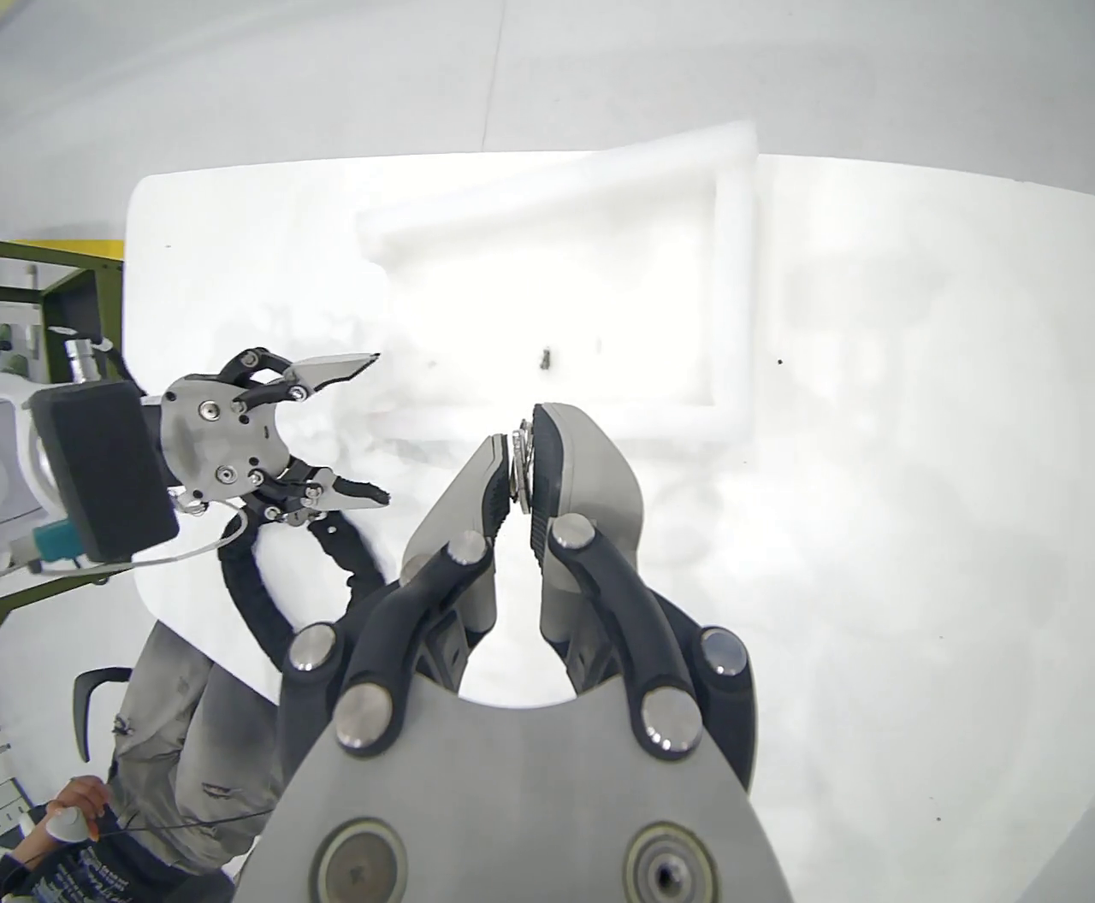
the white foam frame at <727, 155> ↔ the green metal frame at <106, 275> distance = 116.9 cm.
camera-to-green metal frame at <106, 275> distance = 80.0 cm.
